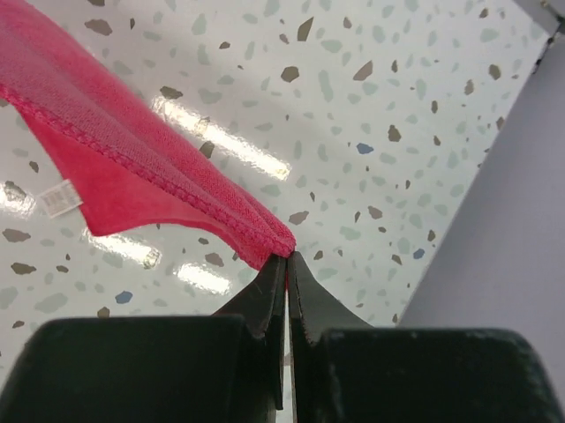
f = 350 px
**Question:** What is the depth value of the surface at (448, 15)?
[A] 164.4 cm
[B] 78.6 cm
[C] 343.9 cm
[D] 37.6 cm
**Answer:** D

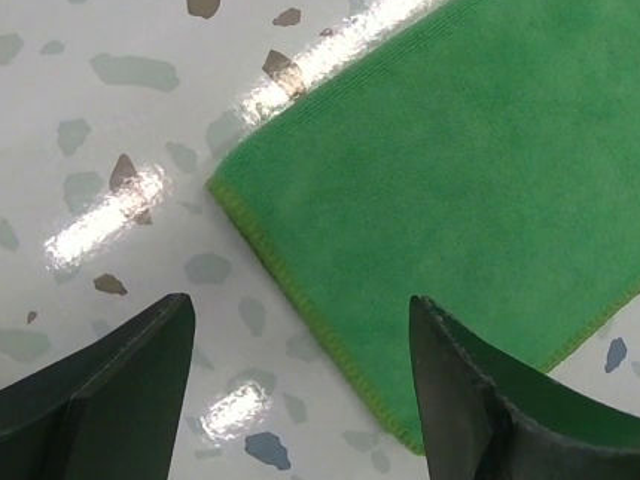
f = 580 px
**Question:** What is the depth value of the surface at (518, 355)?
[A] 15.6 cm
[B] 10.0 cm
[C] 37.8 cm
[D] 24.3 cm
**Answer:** D

